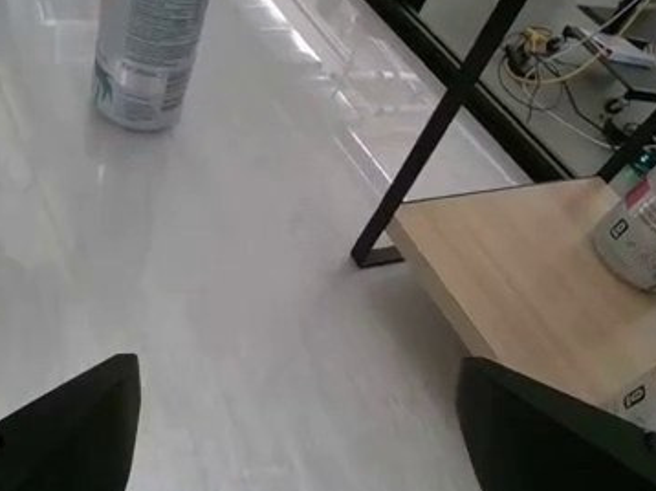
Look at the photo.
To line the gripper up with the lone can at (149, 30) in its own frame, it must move 6.9 cm up.
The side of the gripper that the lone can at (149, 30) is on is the left.
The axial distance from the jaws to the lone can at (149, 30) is 25.7 cm.
